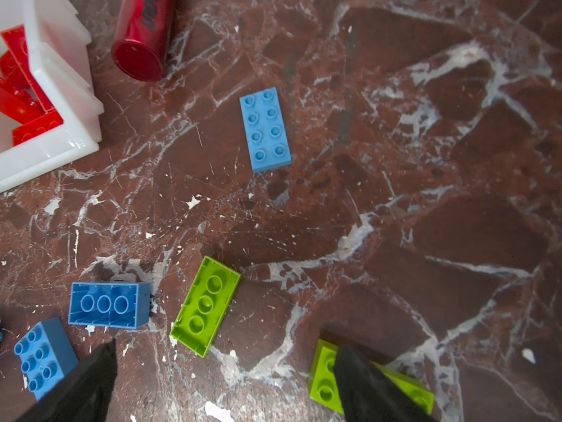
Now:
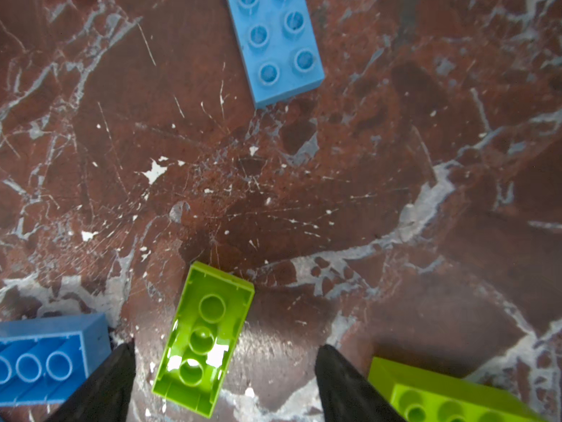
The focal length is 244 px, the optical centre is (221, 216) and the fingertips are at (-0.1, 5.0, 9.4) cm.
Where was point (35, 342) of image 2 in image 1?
[111, 288]
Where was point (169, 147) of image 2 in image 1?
[203, 189]
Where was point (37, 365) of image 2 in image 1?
[109, 303]
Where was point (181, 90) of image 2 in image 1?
[214, 159]
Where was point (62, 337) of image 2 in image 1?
[127, 286]
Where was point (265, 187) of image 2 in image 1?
[255, 217]
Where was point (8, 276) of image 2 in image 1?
[99, 254]
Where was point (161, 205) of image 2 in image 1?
[193, 222]
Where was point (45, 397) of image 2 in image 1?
[109, 323]
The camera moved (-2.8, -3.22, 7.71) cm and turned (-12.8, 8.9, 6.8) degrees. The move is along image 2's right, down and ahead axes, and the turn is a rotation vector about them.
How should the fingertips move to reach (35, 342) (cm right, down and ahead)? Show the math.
Match in image 1: (111, 288)
Lens distortion: small
Without the rotation = (111, 288) rotated by (12.8, -8.9, -6.8) degrees = (75, 250)
Disparity in y = 250 - 342 = -92 px
Pixels from centre = 250 - 216 = 34 px
Depth = (focal length * move down - pixels from centre * move ahead) / disparity = (244 * (-3.22) - 34 * 7.71) / (-92) = (-785.68 - 262.14) / (-92) = -1047.82 / (-92) = 11.4 cm
Right of the camera ~ -8.7 cm
Down from the camera ~ 5.5 cm
From the fingertips = (right, down, depth) - fingertips = (-8.7, 5.5, 11.4) - (-0.1, 5.0, 9.4) = (-8.6, 0.5, 2.0) cm
Between the fingers? no
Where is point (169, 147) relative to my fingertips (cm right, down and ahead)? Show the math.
Match in image 1: (203, 189)
Lens distortion: small
Without the rotation = (203, 189) rotated by (12.8, -8.9, -6.8) degrees = (155, 135)
Disparity in x = 155 - 169 = -14 px
Pixels from centre = 155 - 221 = -66 px
Depth = (focal length * move right - pixels from centre * move ahead) / disparity = (244 * (-2.8) - (-66) * 7.71) / (-14) = (-683.2 - (-508.86)) / (-14) = -174.34 / (-14) = 12.5 cm
Right of the camera ~ -2.7 cm
Down from the camera ~ -3.3 cm
From the fingertips = (right, down, depth) - fingertips = (-2.7, -3.3, 12.5) - (-0.1, 5.0, 9.4) = (-2.6, -8.3, 3.1) cm
Between the fingers? no
